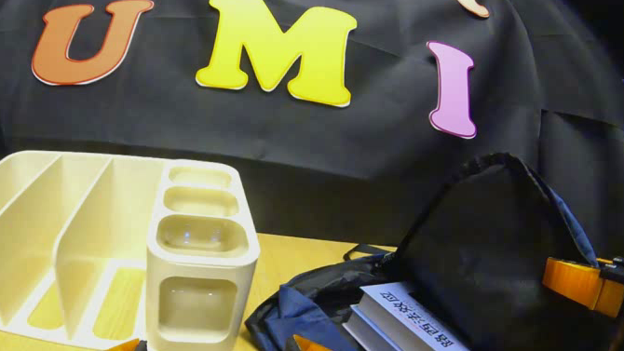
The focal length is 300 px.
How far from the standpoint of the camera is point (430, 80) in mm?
703

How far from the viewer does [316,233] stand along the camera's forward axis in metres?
0.700

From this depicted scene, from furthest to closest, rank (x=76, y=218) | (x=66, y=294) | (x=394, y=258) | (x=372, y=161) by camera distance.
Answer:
(x=372, y=161) → (x=394, y=258) → (x=76, y=218) → (x=66, y=294)

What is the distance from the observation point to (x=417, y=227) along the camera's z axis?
371 mm

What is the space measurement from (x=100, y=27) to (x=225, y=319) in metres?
0.744

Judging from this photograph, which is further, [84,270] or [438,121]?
[438,121]

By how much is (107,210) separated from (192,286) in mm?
221

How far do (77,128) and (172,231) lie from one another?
0.469 m

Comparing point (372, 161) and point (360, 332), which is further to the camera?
point (372, 161)

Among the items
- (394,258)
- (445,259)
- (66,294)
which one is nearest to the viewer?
(66,294)

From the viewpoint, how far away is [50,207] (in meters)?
0.271

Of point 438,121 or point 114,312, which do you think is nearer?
point 114,312

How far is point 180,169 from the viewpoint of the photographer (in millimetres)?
362

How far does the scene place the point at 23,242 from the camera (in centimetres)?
19.7

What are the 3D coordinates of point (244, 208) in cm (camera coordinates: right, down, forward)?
(-7.2, 3.9, 30.8)

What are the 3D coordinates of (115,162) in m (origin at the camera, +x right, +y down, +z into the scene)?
(-0.262, -0.030, 0.337)

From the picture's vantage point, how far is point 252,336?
0.276m

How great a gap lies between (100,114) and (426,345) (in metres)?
0.728

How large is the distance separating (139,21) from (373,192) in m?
0.716

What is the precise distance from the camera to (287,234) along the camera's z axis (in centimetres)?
67.9

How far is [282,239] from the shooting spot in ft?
2.115

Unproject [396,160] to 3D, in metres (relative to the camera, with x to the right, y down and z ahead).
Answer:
(0.206, -0.046, 0.697)

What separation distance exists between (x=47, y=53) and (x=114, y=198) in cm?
52.3
